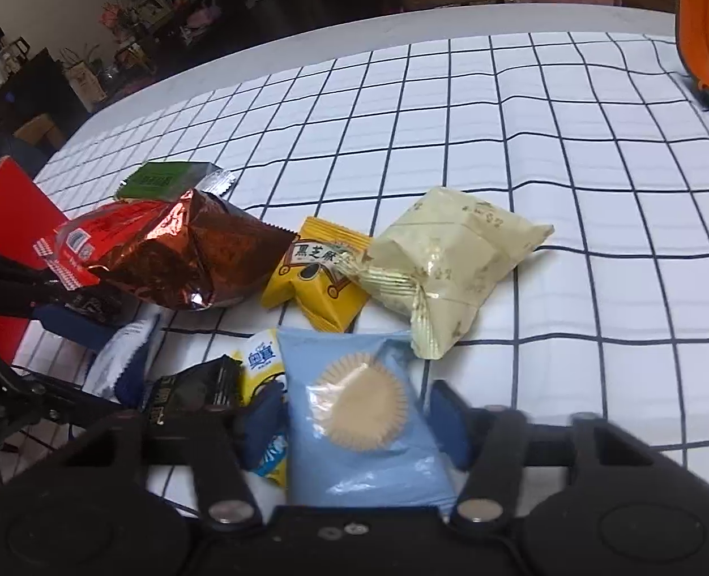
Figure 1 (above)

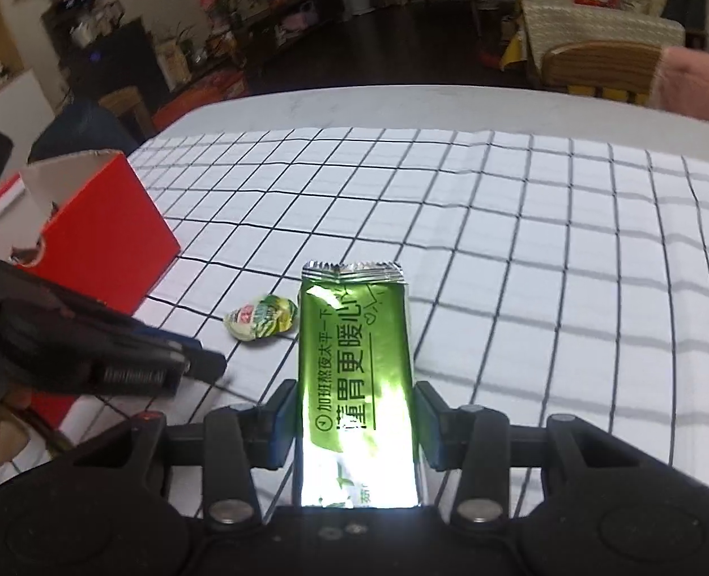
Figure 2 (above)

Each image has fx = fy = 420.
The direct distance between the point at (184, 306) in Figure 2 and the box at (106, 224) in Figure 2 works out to 89 mm.
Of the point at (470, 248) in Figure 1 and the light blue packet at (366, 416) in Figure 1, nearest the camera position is the light blue packet at (366, 416) in Figure 1.
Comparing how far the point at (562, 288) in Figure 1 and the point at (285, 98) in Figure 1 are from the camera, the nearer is the point at (562, 288) in Figure 1.
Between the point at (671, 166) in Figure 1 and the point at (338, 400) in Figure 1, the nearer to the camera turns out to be the point at (338, 400) in Figure 1.
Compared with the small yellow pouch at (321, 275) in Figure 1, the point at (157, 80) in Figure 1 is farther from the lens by 2080 mm.
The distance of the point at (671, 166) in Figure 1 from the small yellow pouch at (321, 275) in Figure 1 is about 216 mm.
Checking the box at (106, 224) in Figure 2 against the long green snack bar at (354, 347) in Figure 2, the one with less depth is the long green snack bar.
